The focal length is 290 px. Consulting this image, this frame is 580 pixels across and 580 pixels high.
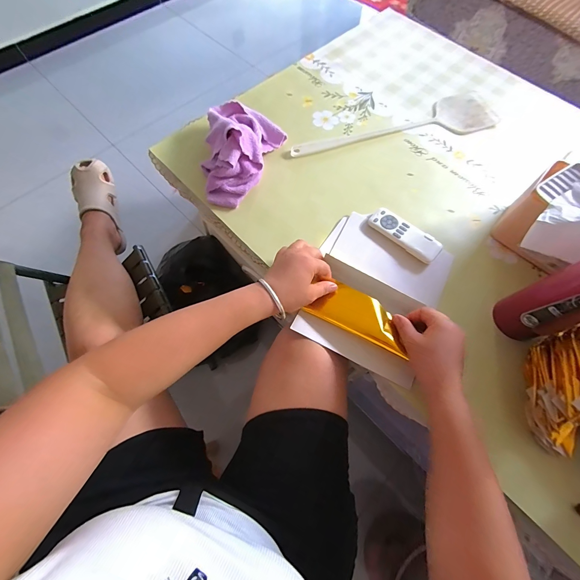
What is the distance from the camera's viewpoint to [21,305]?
2.025 feet

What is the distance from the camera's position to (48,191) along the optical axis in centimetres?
116.8

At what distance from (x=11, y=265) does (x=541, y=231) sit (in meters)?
0.955

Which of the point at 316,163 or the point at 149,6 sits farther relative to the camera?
the point at 149,6

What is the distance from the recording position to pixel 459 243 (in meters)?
0.511

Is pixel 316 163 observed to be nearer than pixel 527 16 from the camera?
Yes

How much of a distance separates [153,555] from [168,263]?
0.677 metres

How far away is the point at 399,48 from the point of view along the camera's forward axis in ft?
2.361

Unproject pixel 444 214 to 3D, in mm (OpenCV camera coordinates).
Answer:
(286, -140, 538)

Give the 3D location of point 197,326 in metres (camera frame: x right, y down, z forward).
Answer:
(-0.107, 0.042, 0.338)

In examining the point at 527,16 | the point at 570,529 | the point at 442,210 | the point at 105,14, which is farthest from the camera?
the point at 105,14

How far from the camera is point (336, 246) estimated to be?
19.75 inches

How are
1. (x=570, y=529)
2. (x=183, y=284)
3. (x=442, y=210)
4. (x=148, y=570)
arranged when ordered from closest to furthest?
(x=148, y=570) < (x=570, y=529) < (x=442, y=210) < (x=183, y=284)

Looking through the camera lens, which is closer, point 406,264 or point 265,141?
point 406,264

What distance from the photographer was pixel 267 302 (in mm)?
372

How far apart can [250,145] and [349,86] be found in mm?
339

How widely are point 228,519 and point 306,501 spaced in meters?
0.136

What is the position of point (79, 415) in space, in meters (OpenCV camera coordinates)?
(-0.195, 0.116, 0.269)

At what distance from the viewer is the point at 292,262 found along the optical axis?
401 mm

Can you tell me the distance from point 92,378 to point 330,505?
376mm

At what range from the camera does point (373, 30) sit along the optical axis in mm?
746

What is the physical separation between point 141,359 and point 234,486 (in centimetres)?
28.9

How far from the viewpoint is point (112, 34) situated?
1619 millimetres
